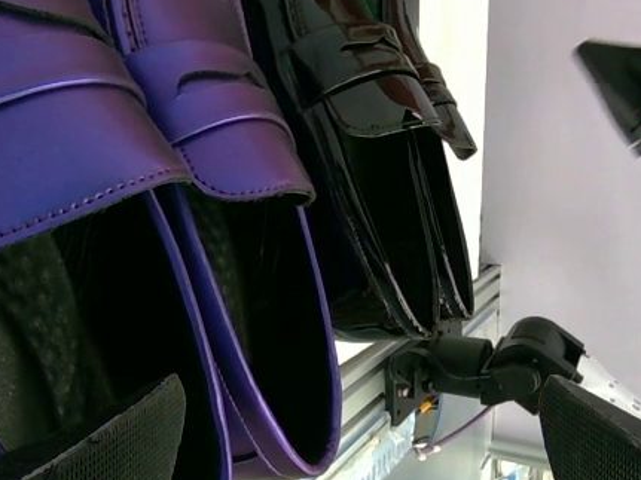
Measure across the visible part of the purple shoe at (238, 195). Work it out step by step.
Real size ≈ 4.8 cm
Endpoints: (169, 219), (304, 174)
Size in the image = √((304 − 169)² + (219 − 174)²) = 142 px
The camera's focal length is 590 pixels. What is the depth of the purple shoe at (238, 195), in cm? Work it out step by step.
Depth = focal length × real size / size in the image = 590 × 4.8 / 142 = 19.9 cm
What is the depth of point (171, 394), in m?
0.136
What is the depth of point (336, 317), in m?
0.324
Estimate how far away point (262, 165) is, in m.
0.189
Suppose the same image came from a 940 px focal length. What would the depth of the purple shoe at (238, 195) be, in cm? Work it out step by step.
Depth = focal length × real size / size in the image = 940 × 4.8 / 142 = 31.8 cm
